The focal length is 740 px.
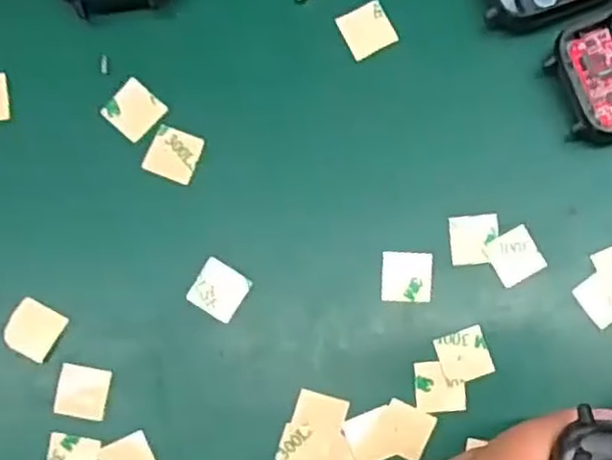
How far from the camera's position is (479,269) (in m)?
0.23

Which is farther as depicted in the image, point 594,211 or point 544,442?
point 594,211

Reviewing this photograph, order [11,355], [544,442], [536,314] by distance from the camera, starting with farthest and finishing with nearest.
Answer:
1. [11,355]
2. [536,314]
3. [544,442]

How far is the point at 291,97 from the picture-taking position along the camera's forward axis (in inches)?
9.79

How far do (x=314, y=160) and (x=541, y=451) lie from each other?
0.12 meters

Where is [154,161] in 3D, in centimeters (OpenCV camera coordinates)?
(-4.6, -2.1, 24.9)

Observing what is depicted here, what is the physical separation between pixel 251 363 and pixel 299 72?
0.307 ft

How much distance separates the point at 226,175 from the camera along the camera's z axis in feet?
0.81

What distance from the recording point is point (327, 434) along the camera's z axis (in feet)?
0.73

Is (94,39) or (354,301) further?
(94,39)

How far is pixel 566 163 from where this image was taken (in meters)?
0.23

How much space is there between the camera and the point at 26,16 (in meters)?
0.27

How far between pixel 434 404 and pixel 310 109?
0.10m

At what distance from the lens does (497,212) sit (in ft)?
0.75

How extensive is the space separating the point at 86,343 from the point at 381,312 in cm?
9.1

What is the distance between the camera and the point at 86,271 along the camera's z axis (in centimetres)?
24.9

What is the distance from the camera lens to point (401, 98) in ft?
0.79

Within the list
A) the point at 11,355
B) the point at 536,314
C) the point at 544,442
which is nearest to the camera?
the point at 544,442

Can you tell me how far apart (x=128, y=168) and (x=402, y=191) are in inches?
3.41

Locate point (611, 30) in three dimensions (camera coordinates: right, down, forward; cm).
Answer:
(9.4, -6.2, 22.5)

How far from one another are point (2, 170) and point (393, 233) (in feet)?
0.41

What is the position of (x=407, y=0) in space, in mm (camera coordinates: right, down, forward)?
(33, -73, 246)
